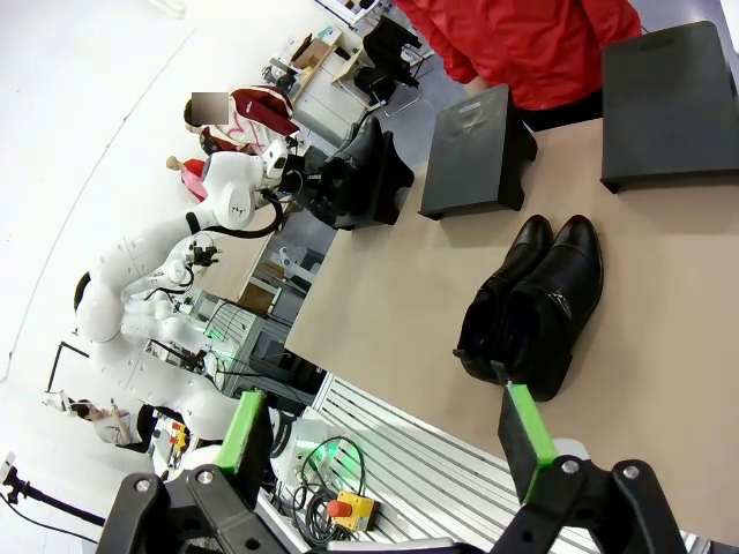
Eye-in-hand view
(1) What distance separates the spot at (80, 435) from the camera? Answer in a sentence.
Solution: The spot at (80, 435) is at a depth of 341.0 centimeters.
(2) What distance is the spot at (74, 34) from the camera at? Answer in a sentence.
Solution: In camera coordinates, the spot at (74, 34) has a depth of 349.6 centimeters.
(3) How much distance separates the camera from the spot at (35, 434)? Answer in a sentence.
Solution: Along the camera's viewing axis, the spot at (35, 434) is 294.9 centimeters out.
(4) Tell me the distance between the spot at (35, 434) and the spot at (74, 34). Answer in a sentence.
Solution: The real-world distance between the spot at (35, 434) and the spot at (74, 34) is approximately 457.6 centimeters.
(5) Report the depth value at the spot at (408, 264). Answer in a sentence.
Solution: The range from the camera to the spot at (408, 264) is 90.2 centimeters.
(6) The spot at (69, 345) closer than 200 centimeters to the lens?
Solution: No
